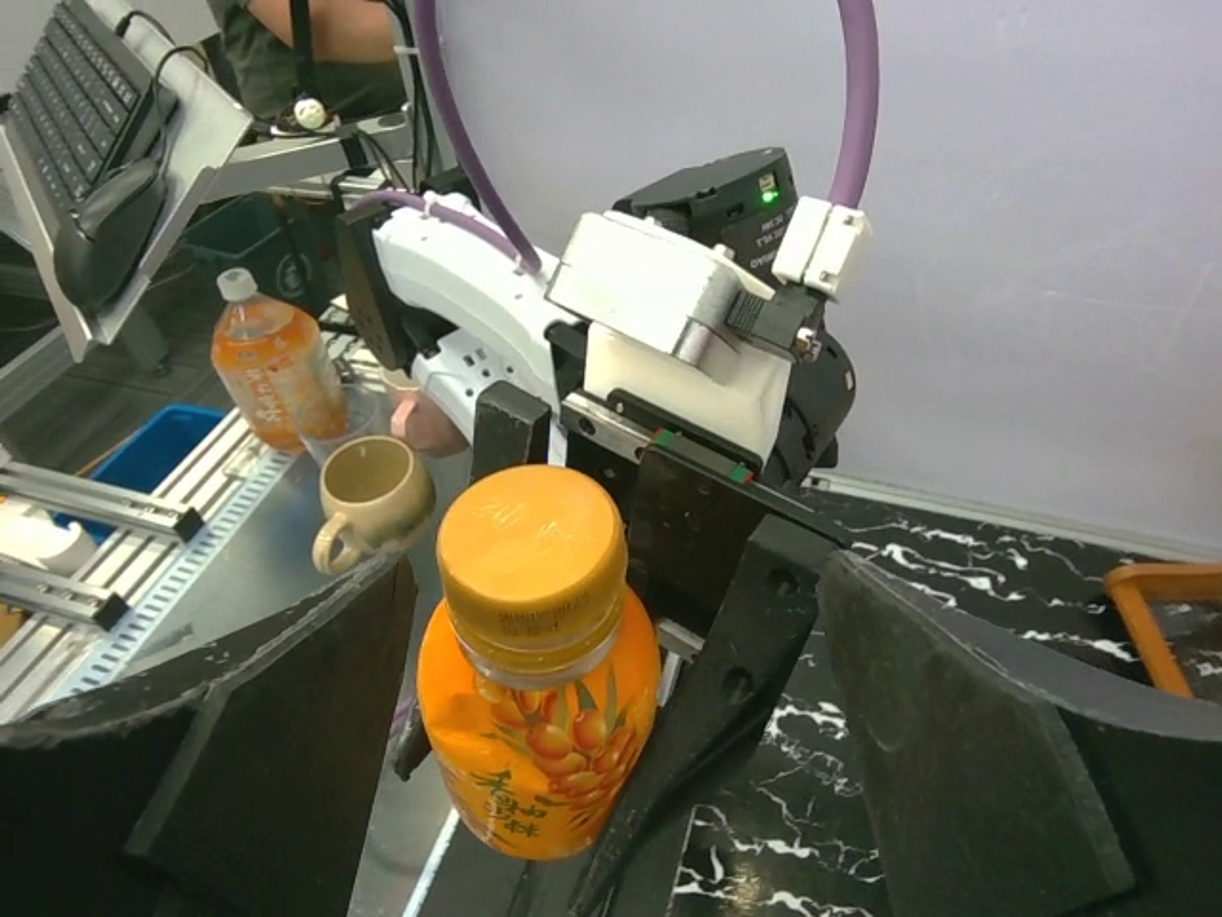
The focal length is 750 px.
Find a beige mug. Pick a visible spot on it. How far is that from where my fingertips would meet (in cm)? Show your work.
Where the fingertips would meet: at (609, 564), depth ≈ 14.9 cm
Beige mug: at (375, 486), depth ≈ 70.1 cm
Forward = object depth - fingertip depth = 70.1 - 14.9 = 55.2 cm
Right of the fingertips ≈ -22.6 cm
Down from the fingertips ≈ -0.1 cm
Straight-line distance = √(forward² + right² + down²) = √(55.2² + (-22.6)² + (-0.1)²) = 59.6 cm
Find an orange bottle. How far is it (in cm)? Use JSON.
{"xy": [537, 677], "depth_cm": 16.0}
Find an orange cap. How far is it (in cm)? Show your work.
Pixel: (531, 549)
Edge pixels: (518, 467), (552, 670)
Size in the image = √((552 - 518)² + (670 - 467)²) = 206 px
Real size ≈ 4.4 cm
Depth = focal length · real size / size in the image = 750 · 4.4 / 206 = 16.0 cm
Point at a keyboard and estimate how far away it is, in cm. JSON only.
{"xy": [86, 115], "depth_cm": 54.3}
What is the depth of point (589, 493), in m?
0.16
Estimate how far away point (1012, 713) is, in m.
0.07
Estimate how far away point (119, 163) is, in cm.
50.5
